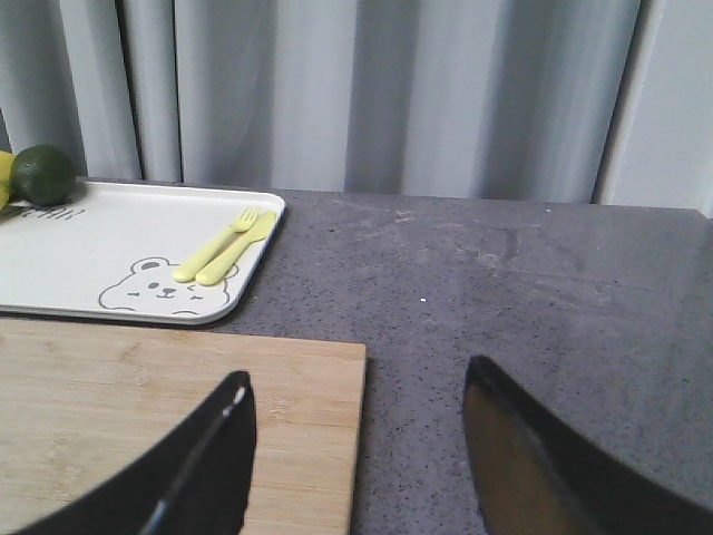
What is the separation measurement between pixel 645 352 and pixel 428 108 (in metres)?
0.387

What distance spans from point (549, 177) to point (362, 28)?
0.997 feet

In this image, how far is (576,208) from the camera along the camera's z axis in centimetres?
69.3

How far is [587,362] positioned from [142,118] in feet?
1.972

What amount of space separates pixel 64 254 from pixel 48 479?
0.305 m

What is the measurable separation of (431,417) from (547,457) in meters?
0.313

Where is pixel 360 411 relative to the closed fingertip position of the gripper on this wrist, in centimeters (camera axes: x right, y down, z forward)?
(0.2, 7.1, 24.3)

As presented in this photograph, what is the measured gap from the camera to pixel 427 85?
2.225 ft

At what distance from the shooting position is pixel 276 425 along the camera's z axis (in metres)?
0.347

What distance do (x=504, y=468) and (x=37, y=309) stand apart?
471 mm

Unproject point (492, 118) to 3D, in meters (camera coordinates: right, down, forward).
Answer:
(0.175, -0.170, 0.688)

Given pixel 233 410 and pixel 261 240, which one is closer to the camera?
pixel 233 410

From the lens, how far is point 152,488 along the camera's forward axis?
0.235ft

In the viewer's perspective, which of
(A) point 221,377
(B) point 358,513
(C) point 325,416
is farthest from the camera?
(A) point 221,377

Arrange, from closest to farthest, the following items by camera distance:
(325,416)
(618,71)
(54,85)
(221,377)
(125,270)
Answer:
(325,416) → (221,377) → (125,270) → (618,71) → (54,85)

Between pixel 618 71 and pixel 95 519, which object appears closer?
pixel 95 519

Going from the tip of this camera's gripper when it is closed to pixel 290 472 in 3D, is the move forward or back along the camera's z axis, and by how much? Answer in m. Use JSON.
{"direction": "forward", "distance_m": 0.200}

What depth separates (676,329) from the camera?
1.550ft

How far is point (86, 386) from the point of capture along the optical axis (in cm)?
37.3

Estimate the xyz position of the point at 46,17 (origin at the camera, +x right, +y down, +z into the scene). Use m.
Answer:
(-0.384, -0.297, 0.692)

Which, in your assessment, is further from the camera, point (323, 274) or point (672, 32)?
point (672, 32)

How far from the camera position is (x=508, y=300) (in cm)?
50.9

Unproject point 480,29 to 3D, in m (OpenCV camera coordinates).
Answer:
(0.148, -0.261, 0.640)

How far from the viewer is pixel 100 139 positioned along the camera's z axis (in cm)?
73.0

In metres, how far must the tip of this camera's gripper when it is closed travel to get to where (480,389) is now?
0.028

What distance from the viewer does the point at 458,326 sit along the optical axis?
472 mm

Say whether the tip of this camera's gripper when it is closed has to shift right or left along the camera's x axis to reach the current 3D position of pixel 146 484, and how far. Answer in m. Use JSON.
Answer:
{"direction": "left", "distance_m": 0.030}
